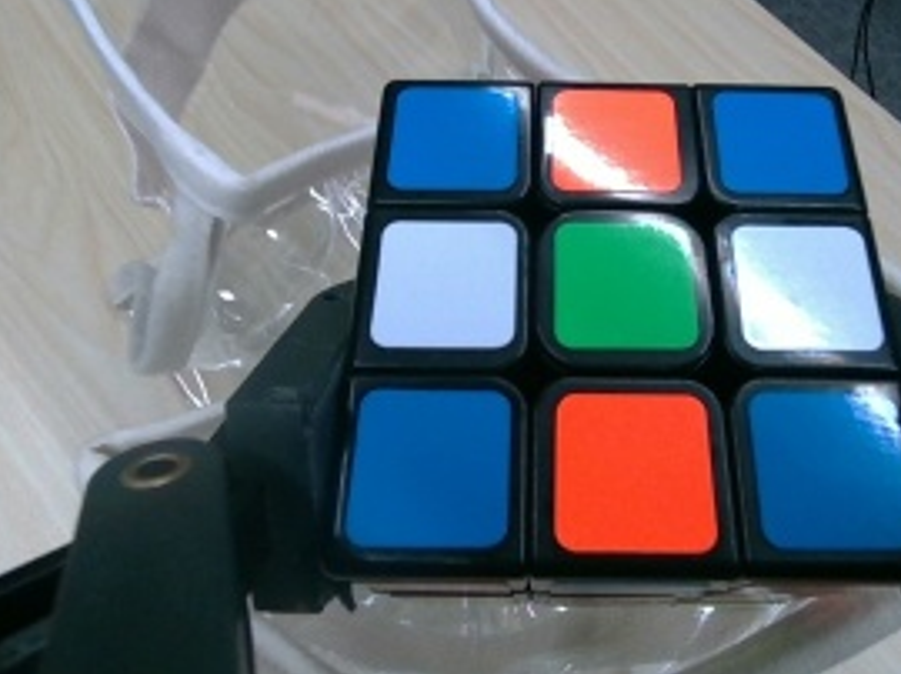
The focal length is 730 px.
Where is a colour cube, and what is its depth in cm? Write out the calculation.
Position in the image: (622, 392)
Endpoints: (355, 335), (888, 343)
Apparent size = sqrt((888 - 355)**2 + (343 - 335)**2) = 533 px
Physical size ~ 5.7 cm
Depth = focal length * physical size / apparent size = 730 * 5.7 / 533 = 7.8 cm
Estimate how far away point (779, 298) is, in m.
0.079
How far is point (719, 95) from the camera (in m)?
0.092
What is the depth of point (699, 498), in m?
0.068
